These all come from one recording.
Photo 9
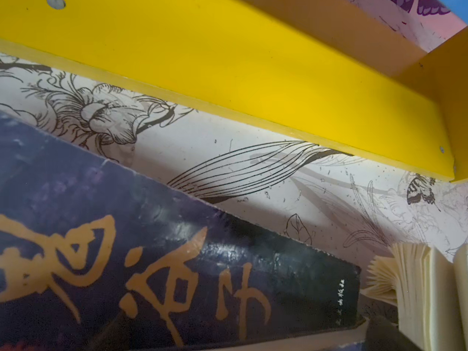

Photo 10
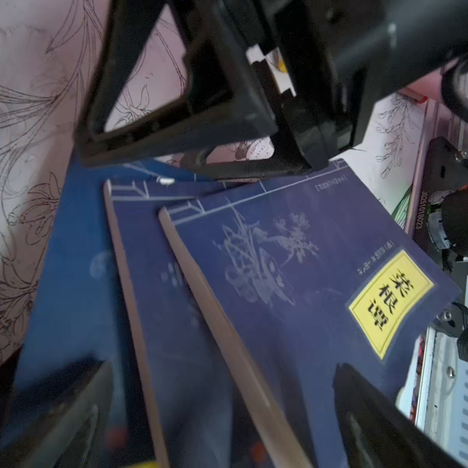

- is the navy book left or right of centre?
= right
